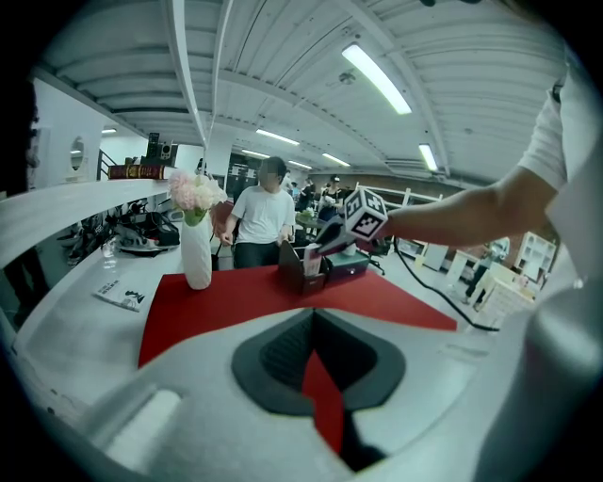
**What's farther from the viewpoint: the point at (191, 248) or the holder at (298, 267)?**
Comparing the point at (191, 248) with the holder at (298, 267), the object at greater depth is the holder at (298, 267).

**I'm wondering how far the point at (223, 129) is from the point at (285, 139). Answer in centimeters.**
distance from the point at (285, 139) to the point at (223, 129) is roughly 228.6 centimeters

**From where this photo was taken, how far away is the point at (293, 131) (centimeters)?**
Relative to the camera, the point at (293, 131) sits at a depth of 348.7 centimeters.

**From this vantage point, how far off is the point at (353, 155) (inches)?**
Along the camera's viewing axis, the point at (353, 155) is 171.9 inches out.

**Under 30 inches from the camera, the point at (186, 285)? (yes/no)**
Yes

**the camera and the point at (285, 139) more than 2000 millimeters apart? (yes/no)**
Yes

